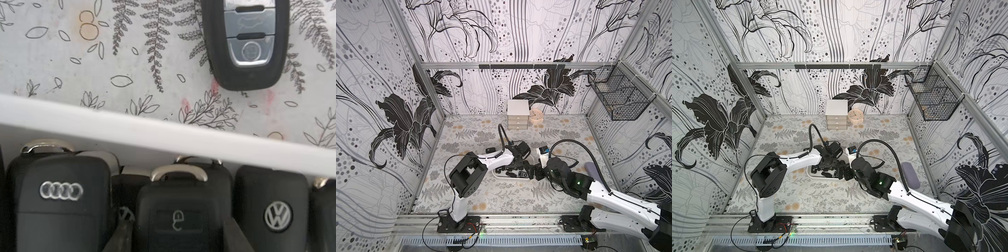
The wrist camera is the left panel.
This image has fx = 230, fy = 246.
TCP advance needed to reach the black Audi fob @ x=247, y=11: 4.3cm
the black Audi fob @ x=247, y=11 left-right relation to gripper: Right
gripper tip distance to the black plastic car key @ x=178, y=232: 1.7cm
